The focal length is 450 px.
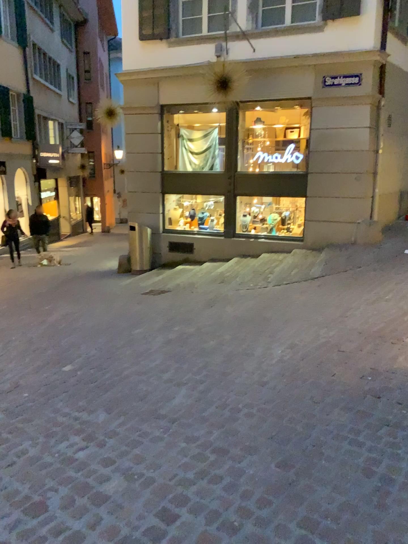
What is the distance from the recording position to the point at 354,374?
3332 millimetres

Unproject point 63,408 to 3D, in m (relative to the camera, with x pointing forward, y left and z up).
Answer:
(3.00, 0.93, -0.95)

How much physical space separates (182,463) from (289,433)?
0.65m

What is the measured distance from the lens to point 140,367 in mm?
3676

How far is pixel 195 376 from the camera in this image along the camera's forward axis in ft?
11.3

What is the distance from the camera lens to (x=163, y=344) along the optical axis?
4250 millimetres

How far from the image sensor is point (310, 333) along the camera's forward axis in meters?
4.30

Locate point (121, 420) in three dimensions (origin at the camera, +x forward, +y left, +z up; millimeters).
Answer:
(2795, 509, -960)

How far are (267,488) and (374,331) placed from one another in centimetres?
256

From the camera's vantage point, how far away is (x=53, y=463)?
235 cm

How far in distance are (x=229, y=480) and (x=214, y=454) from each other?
23 centimetres

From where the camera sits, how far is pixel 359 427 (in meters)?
2.62

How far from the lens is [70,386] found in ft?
11.0

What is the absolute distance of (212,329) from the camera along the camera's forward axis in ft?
15.3

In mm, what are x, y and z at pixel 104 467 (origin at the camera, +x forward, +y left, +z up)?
(2295, 504, -1026)

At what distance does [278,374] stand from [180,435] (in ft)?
3.52

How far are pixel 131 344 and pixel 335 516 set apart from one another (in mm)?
2727
